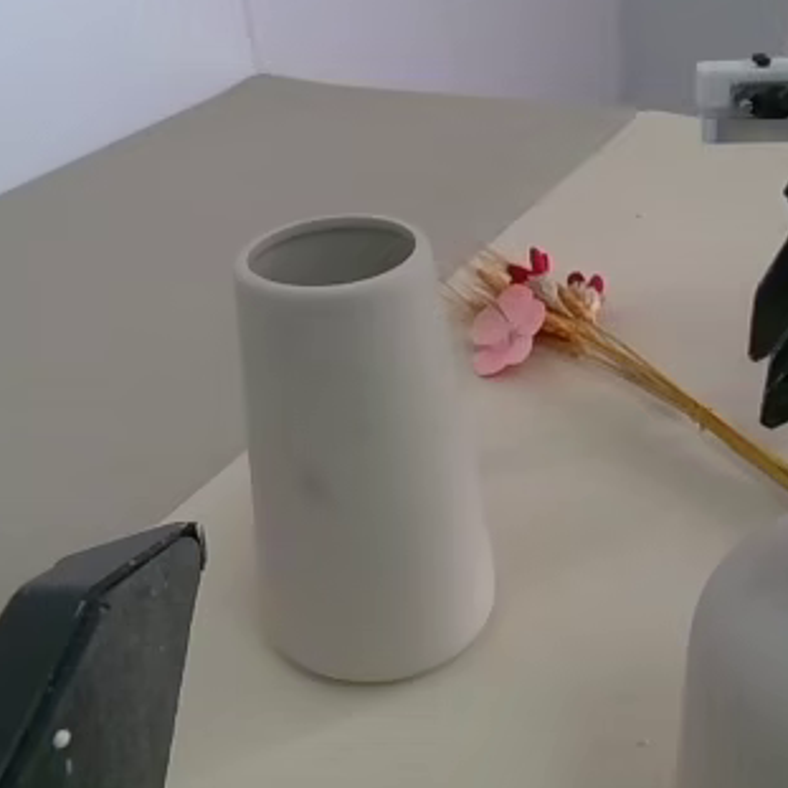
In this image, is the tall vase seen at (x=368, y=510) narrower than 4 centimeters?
No.
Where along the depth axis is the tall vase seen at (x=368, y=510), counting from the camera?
30.0 centimeters.
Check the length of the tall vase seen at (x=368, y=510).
14.8 centimeters.
